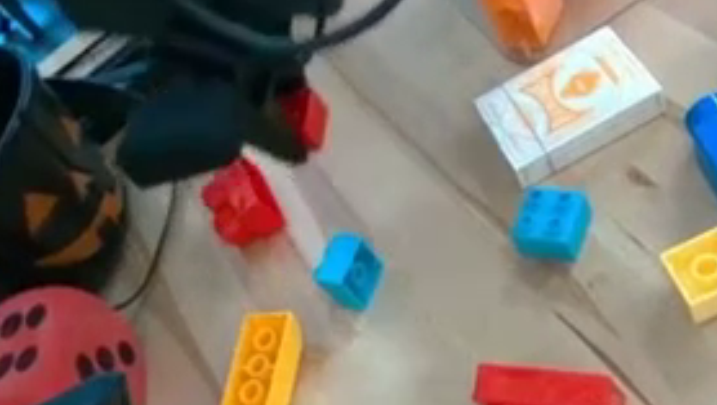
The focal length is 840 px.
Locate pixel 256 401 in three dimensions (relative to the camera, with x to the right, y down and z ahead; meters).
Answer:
(-0.055, 0.108, 0.453)

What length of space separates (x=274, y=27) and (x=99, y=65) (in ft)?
1.378

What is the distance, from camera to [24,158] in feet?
1.695

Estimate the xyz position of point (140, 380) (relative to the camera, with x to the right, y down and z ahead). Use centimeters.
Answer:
(-13.7, 11.2, 52.2)

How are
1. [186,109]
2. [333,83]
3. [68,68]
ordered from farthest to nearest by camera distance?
[68,68]
[333,83]
[186,109]

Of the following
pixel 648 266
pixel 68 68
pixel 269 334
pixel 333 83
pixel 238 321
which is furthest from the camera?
pixel 68 68

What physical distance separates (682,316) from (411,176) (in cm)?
19.4

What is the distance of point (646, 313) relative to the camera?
1.336 ft

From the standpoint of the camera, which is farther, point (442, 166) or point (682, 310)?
point (442, 166)

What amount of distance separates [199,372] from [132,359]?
0.044 metres

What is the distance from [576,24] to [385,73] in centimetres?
13.5

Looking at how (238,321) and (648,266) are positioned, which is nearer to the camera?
(648,266)

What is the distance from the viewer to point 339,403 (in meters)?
0.456

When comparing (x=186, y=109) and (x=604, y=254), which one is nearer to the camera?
(x=186, y=109)

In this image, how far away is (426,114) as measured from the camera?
21.97 inches

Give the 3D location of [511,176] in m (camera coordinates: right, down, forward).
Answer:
(0.090, -0.015, 0.495)

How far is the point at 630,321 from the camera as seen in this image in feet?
1.339

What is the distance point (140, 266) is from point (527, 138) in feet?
0.941

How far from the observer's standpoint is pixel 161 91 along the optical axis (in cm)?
40.0

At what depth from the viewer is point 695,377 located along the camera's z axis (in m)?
0.378

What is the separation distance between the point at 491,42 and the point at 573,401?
0.284 meters

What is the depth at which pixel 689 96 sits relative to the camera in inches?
18.58

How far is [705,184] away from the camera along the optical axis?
43.5 centimetres
